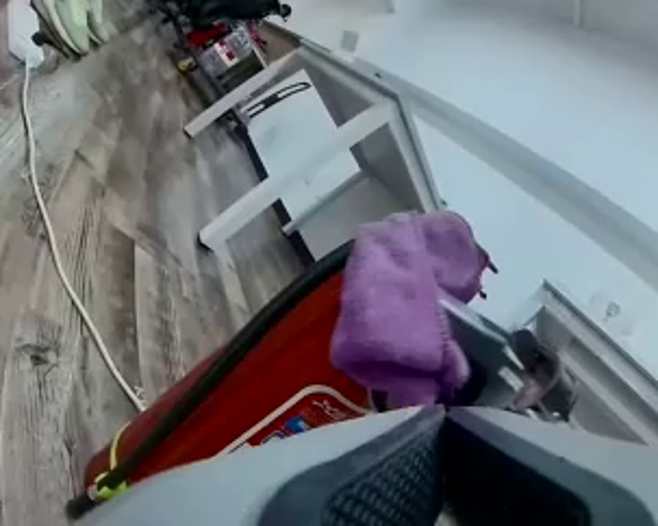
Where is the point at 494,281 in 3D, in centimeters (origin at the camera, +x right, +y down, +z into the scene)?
(76.1, 9.3, 140.3)

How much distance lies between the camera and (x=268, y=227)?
1944mm

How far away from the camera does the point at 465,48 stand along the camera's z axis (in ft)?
7.639

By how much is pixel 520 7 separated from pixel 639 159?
2.325 m

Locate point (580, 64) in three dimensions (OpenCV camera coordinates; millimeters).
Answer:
(1694, -1464, 1648)

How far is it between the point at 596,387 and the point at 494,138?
64.13 inches

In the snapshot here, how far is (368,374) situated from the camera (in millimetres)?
160

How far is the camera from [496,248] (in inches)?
58.18

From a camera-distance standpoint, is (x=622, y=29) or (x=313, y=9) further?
(x=313, y=9)

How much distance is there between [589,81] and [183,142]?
2424mm

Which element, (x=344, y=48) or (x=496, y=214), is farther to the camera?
(x=344, y=48)

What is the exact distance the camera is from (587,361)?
659 millimetres

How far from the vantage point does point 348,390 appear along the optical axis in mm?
235

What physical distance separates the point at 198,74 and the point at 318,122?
1101 millimetres

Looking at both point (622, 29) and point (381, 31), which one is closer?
point (622, 29)

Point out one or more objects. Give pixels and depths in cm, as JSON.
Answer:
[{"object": "extinguisher", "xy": [229, 396], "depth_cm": 24.2}]

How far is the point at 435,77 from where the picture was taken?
2273 millimetres

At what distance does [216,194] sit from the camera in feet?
4.796
